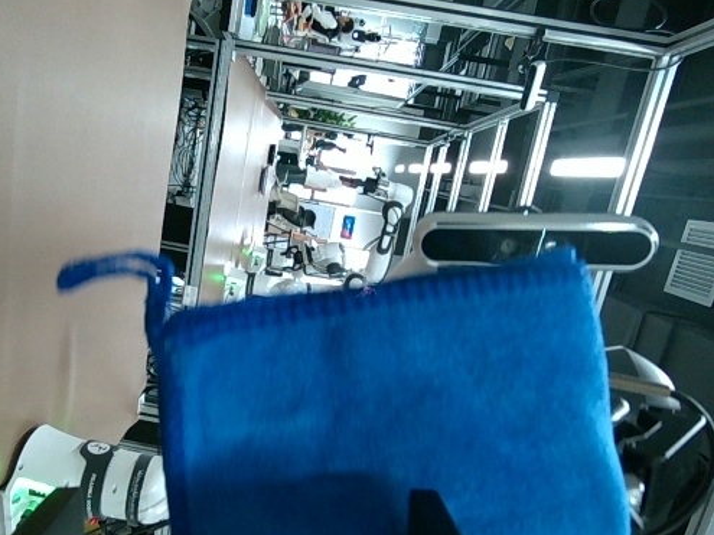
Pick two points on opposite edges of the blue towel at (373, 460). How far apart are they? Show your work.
Actual size ≈ 12.4 cm
Opposite edges: (168, 485), (610, 432)
Size in the image = √((610 - 168)² + (485 - 432)²) = 445 px
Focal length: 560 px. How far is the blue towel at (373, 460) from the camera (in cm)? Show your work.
Distance from the camera = focal length × actual size / size in the image = 560 × 12.4 / 445 = 15.6 cm
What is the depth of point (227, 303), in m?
0.148
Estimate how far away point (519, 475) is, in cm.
15.5
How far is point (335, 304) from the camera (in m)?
0.152
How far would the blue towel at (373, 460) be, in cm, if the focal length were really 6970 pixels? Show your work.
Distance from the camera = focal length × actual size / size in the image = 6970 × 12.4 / 445 = 194.2 cm
